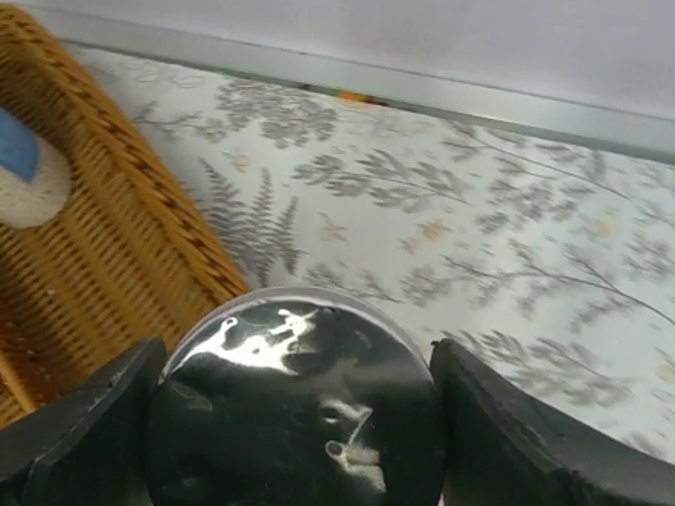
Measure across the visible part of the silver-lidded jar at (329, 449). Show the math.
Real size ≈ 5.2 cm
Endpoints: (149, 413), (443, 472)
Apparent size = √((443 - 149)² + (472 - 413)²) = 300 px
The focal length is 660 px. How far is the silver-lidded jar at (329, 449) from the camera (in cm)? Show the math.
Distance = focal length × real size / apparent size = 660 × 5.2 / 300 = 11.4 cm
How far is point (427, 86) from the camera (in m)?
0.42
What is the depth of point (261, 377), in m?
0.11
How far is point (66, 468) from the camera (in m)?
0.08
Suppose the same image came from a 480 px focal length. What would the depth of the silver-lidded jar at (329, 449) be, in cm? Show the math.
Distance = focal length × real size / apparent size = 480 × 5.2 / 300 = 8.3 cm
